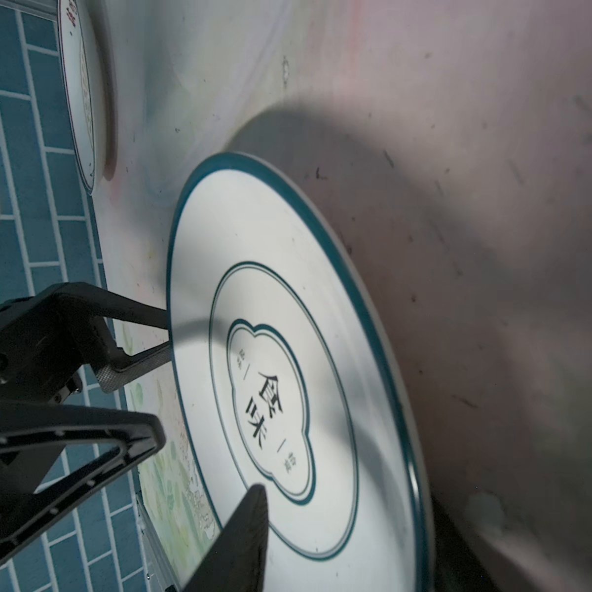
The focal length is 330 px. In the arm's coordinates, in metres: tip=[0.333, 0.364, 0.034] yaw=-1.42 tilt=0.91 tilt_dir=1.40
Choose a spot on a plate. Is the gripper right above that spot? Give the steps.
Plate: at (295, 405)
Going straight down, the gripper lands at: (349, 482)
Gap right in the image ≈ -0.032 m
Gap up in the image ≈ 0.010 m
Image right, in the arm's axes = (cos(yaw), sin(yaw)) = (cos(-1.42), sin(-1.42)) = (0.150, -0.989)
Image up, in the arm's axes = (-sin(yaw), cos(yaw)) = (0.989, 0.150)
Move = gap right × image right + gap up × image up = -0.032 × (0.150, -0.989) + 0.010 × (0.989, 0.150) = (0.005, 0.033) m
Target = tip + move = (0.333, 0.364) + (0.005, 0.033) = (0.338, 0.397) m
Distance to move = √(0.005² + 0.033²) = 0.033 m
Lined up (within 0.02 m)? 0.033 ≥ 0.02, so no
